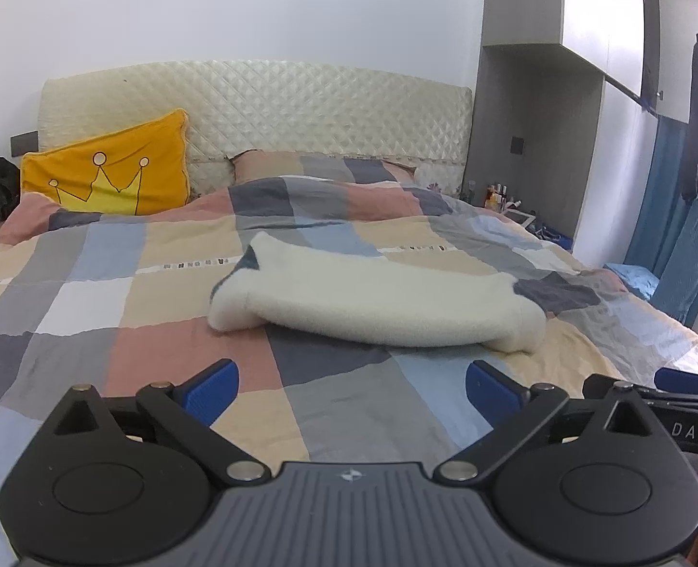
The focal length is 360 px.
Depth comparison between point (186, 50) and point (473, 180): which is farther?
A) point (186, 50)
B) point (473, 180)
B) point (473, 180)
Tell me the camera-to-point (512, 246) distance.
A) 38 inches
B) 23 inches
A) 38 inches
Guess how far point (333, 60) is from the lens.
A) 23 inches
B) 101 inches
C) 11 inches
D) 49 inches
D) 49 inches
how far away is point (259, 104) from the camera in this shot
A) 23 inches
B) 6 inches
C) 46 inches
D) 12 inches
C) 46 inches
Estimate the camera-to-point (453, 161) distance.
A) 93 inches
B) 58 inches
B) 58 inches
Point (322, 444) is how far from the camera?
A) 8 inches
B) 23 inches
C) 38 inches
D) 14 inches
D) 14 inches
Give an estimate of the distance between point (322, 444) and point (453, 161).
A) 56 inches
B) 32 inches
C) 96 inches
A) 56 inches
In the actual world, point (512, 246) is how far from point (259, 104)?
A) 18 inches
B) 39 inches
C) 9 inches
B) 39 inches
